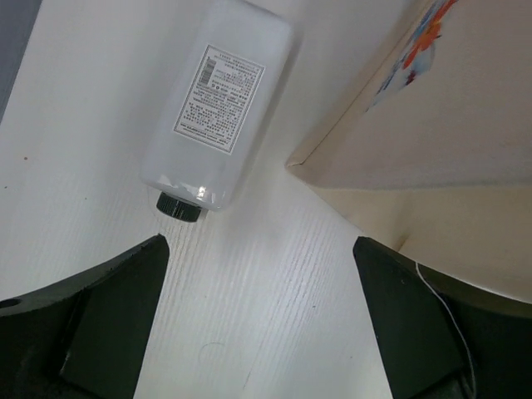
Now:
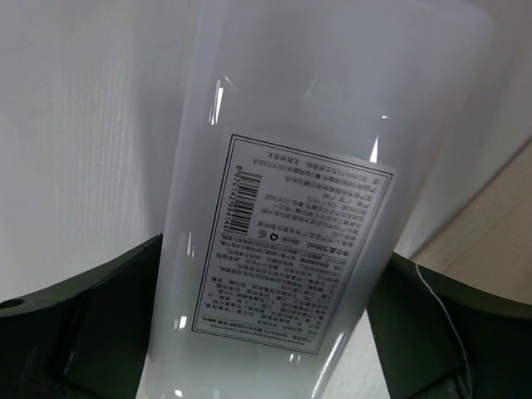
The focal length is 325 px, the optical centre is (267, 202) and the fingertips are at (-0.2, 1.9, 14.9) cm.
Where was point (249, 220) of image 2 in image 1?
[209, 79]
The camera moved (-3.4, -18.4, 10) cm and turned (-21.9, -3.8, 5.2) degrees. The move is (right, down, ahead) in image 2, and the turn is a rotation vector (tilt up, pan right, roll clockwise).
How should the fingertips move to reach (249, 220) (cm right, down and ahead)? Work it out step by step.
Match in image 1: (209, 79)
Lens distortion: small
Corrected for the turn = (209, 79) rotated by (21.9, 3.8, -5.2) degrees = (199, -87)
Disparity in y = -87 − 220 = -307 px
Pixels from centre = -87 − 202 = -289 px
Depth = (focal length × move down − pixels from centre × move ahead) ÷ disparity = (325 × (-18.4) − (-289) × 10) ÷ (-307) = (-5980 − (-2890)) ÷ (-307) = -3090 ÷ (-307) = 10.1 cm
Right of the camera = (x − centre x) × depth ÷ focal length = (249 − 267) × 10.1 ÷ 325 = -0.6 cm
Down from the camera = (y − centre y) × depth ÷ focal length = (220 − 202) × 10.1 ÷ 325 = 0.6 cm
Offset = (right, down, depth) − fingertips = (-0.6, 0.6, 10.1) − (-0.2, 1.9, 14.9) = (-0.4, -1.3, -4.8) cm
Between the fingers? no
